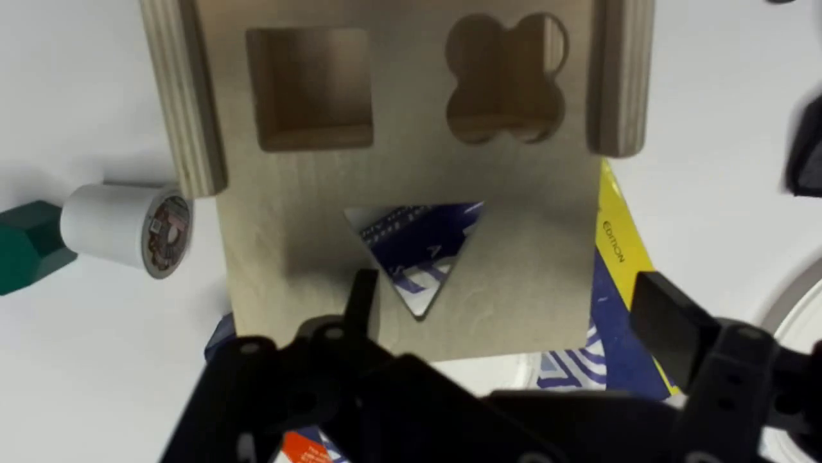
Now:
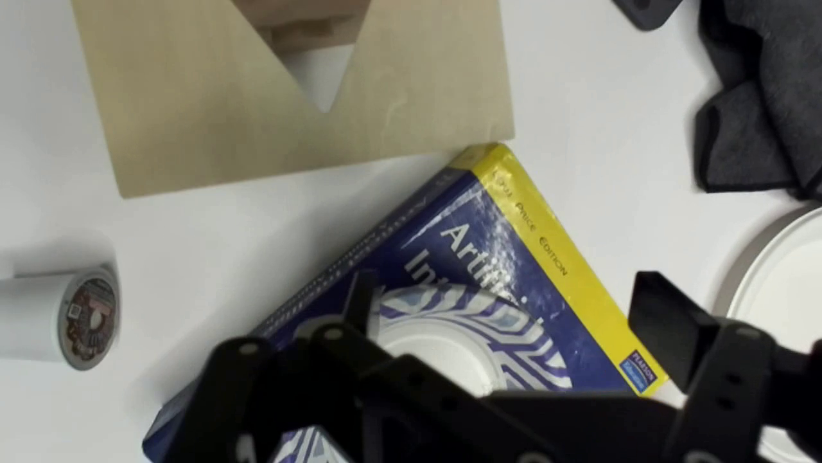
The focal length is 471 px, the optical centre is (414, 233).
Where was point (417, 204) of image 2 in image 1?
hidden
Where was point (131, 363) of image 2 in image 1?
[198, 275]
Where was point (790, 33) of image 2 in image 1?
out of view
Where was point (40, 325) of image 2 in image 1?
[126, 235]
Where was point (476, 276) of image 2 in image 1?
hidden
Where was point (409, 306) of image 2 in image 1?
hidden
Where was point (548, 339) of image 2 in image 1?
[593, 326]
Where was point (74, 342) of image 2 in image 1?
[153, 253]
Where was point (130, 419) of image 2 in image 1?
[194, 328]
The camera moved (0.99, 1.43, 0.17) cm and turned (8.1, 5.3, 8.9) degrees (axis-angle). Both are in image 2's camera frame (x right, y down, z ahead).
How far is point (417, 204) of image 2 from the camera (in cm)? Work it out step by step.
In image 1: hidden, so can't triangulate
Depth ≈ 26.3 cm
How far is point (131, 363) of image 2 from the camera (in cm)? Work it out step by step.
In image 1: (198, 275)
Lens distortion: small
With the camera's turn undone = (198, 275) rotated by (-8.1, -5.3, -8.9) degrees = (151, 387)
Parallax in y = 387 - 363 = 24 px
Pixels from centre = 387 - 233 = 154 px
Depth = (focal length · move down - pixels from centre · move ahead) / parallax = (471 · 1.43 - 154 · 0.17) / 24 = (673.53 - 26.18) / 24 = 647.35 / 24 = 27.0 cm
